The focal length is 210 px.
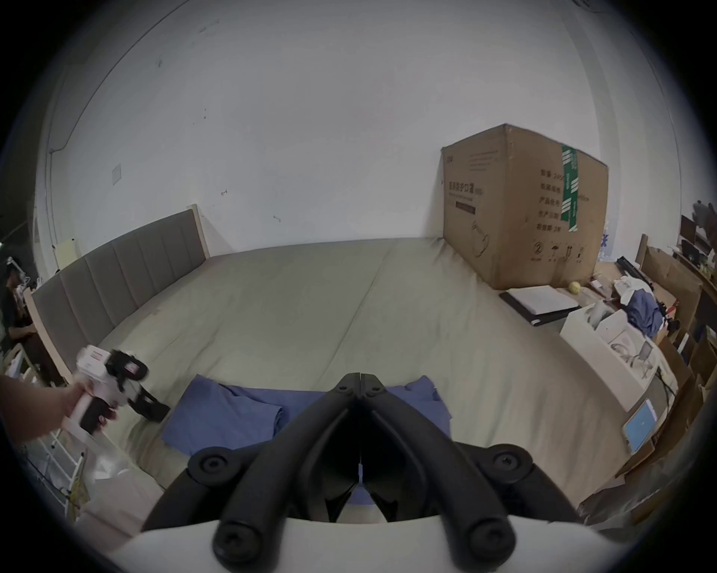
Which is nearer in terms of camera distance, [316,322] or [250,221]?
[316,322]

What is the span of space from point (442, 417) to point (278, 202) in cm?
120.2

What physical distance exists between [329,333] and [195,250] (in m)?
1.201

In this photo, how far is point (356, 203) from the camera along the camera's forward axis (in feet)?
3.494

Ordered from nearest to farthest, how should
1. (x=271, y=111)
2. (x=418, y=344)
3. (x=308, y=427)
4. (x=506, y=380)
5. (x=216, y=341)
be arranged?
(x=308, y=427) < (x=506, y=380) < (x=418, y=344) < (x=216, y=341) < (x=271, y=111)

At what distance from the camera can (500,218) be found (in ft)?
1.649

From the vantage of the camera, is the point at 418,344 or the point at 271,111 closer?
the point at 418,344

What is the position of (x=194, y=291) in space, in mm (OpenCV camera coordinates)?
(-699, 18, 735)

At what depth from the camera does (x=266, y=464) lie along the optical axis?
0.141ft

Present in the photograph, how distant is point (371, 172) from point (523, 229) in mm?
772

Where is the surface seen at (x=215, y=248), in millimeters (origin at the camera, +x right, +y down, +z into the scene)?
(-968, -262, 1217)

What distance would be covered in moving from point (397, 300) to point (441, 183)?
2.602ft

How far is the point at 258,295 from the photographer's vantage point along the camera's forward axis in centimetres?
64.3

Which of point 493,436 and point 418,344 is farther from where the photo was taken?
point 418,344

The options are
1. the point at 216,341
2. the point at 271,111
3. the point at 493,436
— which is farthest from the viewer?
the point at 271,111

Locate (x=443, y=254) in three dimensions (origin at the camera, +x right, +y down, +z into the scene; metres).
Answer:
(0.367, -0.141, 0.865)

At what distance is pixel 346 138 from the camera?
906 millimetres

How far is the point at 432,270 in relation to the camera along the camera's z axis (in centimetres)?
72.2

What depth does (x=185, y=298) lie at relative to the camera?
678 mm

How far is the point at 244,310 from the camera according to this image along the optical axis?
0.569 metres

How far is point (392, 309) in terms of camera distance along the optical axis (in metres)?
0.522

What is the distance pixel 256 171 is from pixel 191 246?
61.7 cm

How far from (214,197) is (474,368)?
4.954 feet
